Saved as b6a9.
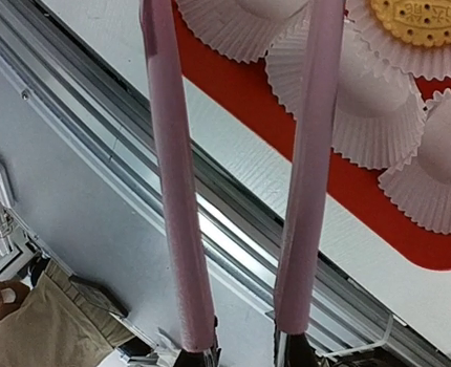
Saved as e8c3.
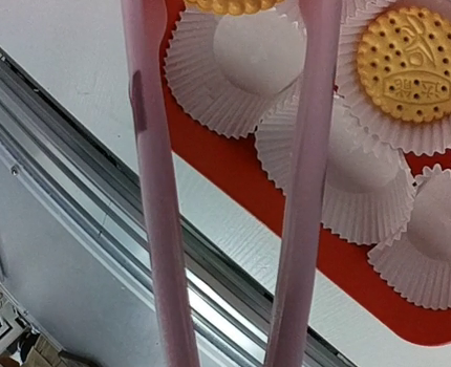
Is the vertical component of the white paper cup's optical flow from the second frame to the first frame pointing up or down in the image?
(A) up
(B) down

(A) up

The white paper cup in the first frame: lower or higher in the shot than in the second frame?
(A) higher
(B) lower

(A) higher

